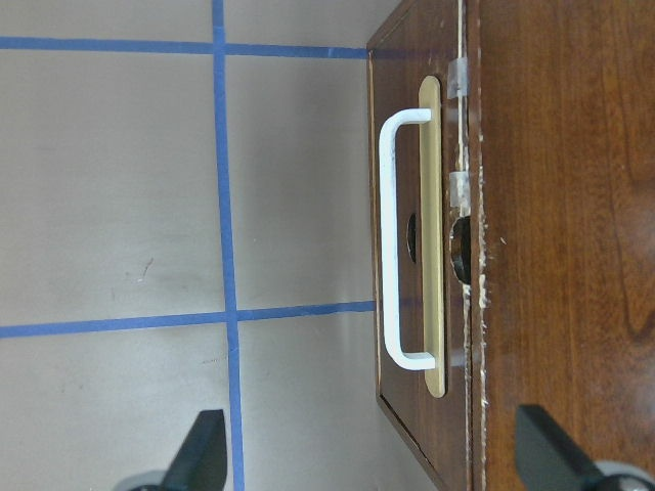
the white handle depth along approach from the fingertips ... 5.4 in
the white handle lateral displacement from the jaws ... Right by 1.8 in
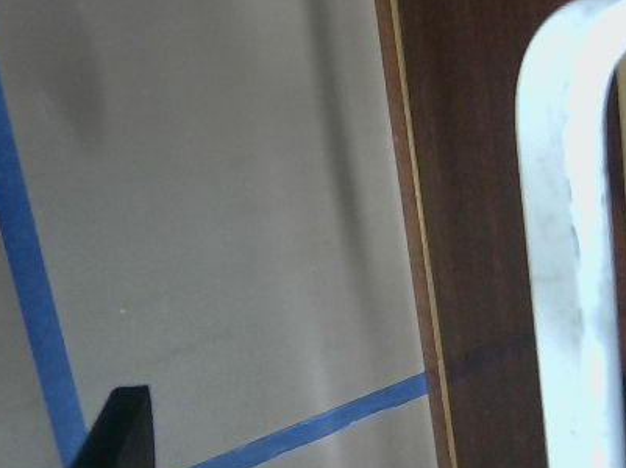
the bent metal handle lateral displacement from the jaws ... Right by 1.3 in
